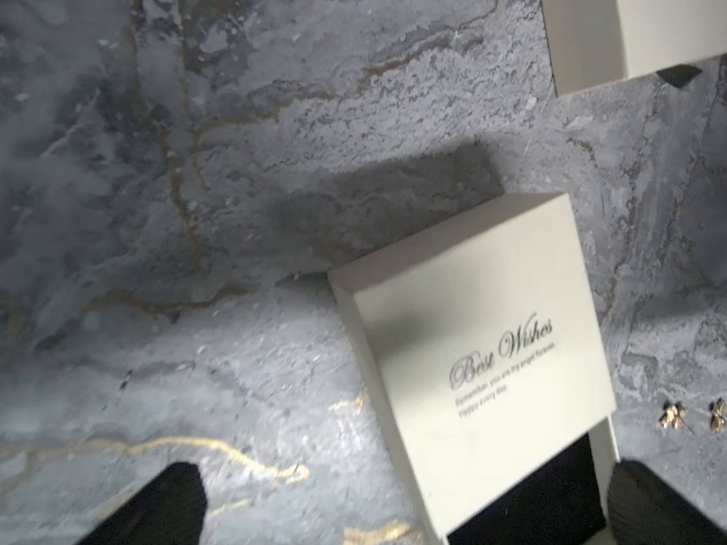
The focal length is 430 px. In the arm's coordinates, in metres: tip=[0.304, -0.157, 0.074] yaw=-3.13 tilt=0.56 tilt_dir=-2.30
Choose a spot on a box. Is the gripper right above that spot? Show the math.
Box: pixel (502, 375)
Spot straight below the gripper: (339, 382)
Offset right in the image ~ 0.044 m
Offset up in the image ~ 0.008 m
Image right, in the arm's axes = (cos(yaw), sin(yaw)) = (cos(-3.13), sin(-3.13)) = (-1.000, -0.012)
Image up, in the arm's axes = (-sin(yaw), cos(yaw)) = (0.012, -1.000)
Move = offset right * image right + offset up * image up = 0.044 * (-1.000, -0.012) + 0.008 * (0.012, -1.000) = (-0.044, -0.009) m
New position = tip + move = (0.304, -0.157) + (-0.044, -0.009) = (0.260, -0.166) m
Distance to move = sqrt((-0.044)**2 + (-0.009)**2) = 0.045 m
Lined up (within 0.02 m)? 0.045 >= 0.02, so no
